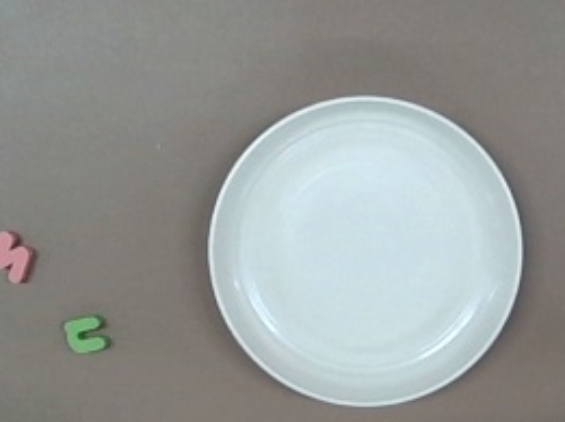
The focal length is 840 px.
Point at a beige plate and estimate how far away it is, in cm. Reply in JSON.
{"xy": [364, 249], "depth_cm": 55.2}
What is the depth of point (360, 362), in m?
0.564
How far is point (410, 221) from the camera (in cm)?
54.7
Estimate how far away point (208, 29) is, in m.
0.528
